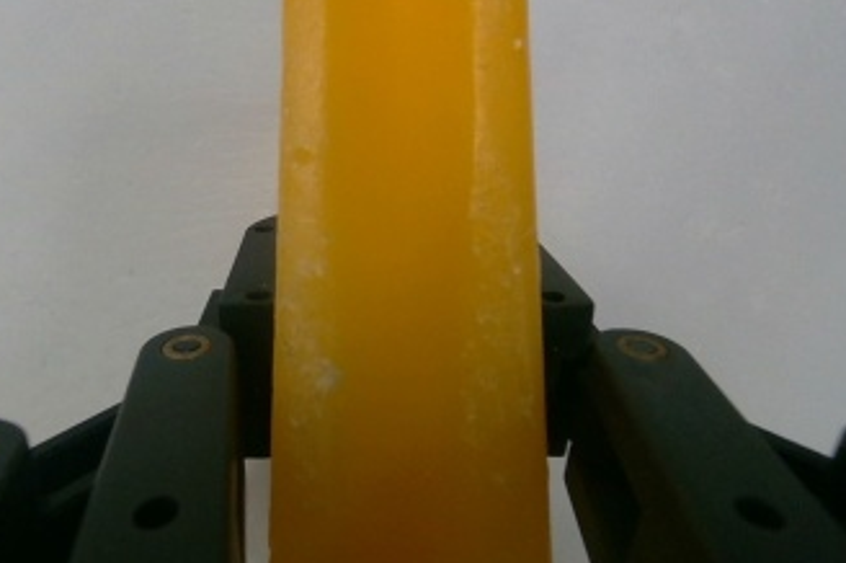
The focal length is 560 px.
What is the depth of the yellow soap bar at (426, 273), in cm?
7.4
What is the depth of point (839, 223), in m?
0.136
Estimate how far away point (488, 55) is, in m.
0.077
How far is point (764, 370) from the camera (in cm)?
13.0
